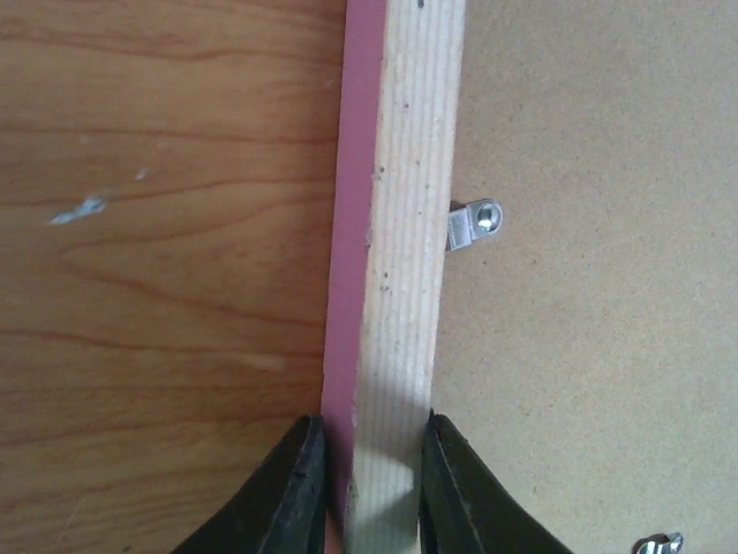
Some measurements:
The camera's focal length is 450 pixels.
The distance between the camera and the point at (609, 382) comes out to 13 centimeters.
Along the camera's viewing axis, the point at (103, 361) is 8 centimeters out.
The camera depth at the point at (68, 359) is 8 centimeters.
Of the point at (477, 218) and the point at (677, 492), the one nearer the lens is the point at (477, 218).
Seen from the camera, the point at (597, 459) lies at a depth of 13 centimeters.
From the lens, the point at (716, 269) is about 15 centimeters away.
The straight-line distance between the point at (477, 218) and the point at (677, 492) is 12 centimeters.
